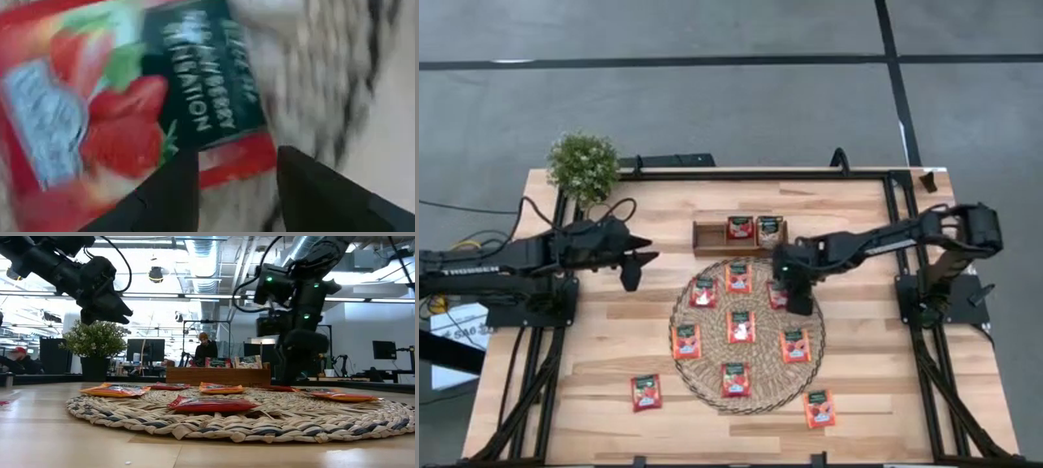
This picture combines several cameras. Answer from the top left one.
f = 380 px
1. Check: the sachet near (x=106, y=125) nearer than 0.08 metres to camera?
no
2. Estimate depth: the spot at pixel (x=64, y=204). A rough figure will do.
11 centimetres
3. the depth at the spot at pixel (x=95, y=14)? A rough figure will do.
11 centimetres
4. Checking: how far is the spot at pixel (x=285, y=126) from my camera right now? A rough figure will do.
12 centimetres
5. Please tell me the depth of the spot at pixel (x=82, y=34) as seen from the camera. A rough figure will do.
11 centimetres
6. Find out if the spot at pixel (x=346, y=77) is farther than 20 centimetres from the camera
no
